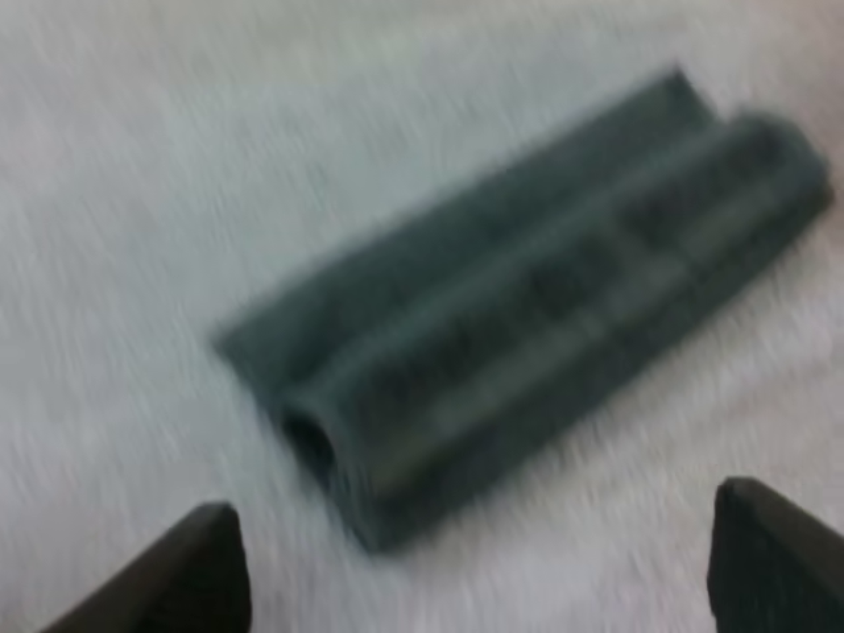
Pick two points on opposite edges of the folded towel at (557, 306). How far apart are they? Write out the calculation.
Actual span ≈ 11.7 cm
Edge pixels: (469, 186), (617, 388)
Span in the image = √((617 − 469)² + (388 − 186)²) = 250 px
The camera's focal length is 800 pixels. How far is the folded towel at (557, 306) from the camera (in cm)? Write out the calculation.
Depth = focal length × actual span ÷ span in the image = 800 × 11.7 ÷ 250 = 37.4 cm
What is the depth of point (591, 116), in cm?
41.3
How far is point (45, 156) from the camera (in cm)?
34.0
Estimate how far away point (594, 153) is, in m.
0.41
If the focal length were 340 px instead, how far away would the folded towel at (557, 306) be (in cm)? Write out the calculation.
Depth = focal length × actual span ÷ span in the image = 340 × 11.7 ÷ 250 = 15.9 cm
